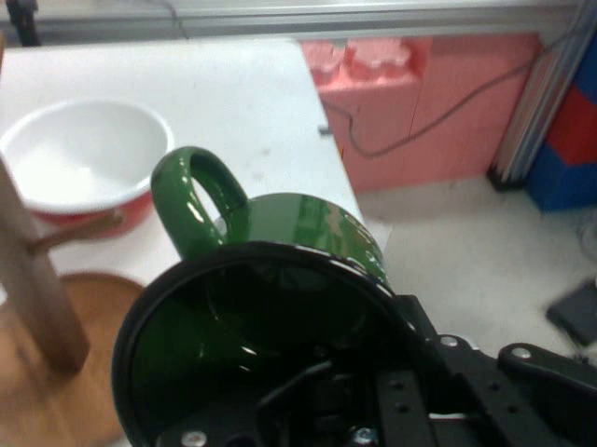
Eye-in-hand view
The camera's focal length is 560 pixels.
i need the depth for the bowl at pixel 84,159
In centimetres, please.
54.4

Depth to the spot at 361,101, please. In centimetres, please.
117.8

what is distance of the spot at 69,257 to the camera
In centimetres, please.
48.9

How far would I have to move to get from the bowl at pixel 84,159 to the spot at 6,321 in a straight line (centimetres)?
18.1

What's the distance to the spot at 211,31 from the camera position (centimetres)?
93.4

